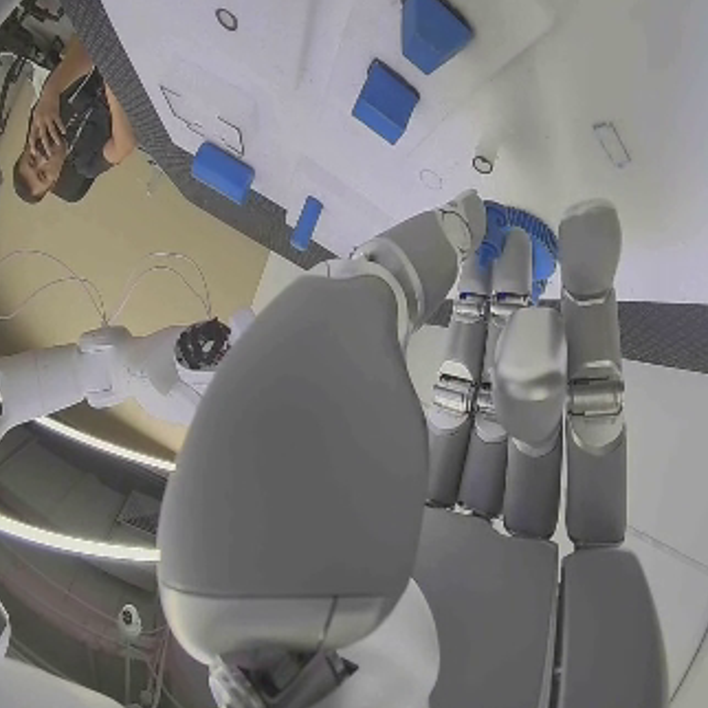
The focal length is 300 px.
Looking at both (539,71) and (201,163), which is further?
(201,163)

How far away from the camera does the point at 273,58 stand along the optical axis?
0.12 meters

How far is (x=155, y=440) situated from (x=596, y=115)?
3.03 meters

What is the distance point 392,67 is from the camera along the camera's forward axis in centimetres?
9.5

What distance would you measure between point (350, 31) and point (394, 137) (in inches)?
1.54

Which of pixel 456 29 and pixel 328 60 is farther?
pixel 328 60

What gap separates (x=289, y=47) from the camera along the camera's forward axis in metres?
0.11

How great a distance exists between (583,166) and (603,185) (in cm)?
1.3

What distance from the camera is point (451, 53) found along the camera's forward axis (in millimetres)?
69

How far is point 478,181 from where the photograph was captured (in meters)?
0.14

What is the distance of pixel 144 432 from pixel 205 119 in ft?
9.11

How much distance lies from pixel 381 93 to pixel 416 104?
0.057 feet

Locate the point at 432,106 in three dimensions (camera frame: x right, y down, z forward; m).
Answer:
(0.030, -0.083, 0.104)

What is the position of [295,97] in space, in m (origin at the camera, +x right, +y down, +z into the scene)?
(-0.037, -0.116, 0.145)

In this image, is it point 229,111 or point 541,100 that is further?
point 229,111

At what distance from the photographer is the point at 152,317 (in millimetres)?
1435

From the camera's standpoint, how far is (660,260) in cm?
9.9

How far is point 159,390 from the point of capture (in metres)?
0.34

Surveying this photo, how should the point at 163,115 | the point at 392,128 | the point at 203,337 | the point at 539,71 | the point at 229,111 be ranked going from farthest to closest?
1. the point at 203,337
2. the point at 163,115
3. the point at 229,111
4. the point at 392,128
5. the point at 539,71

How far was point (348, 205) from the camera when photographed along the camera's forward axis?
233mm

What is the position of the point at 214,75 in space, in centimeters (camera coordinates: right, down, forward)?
(-9.6, -14.0, 15.0)

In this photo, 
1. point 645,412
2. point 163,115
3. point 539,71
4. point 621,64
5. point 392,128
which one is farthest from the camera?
point 645,412

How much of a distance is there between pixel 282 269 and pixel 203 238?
47.1 centimetres
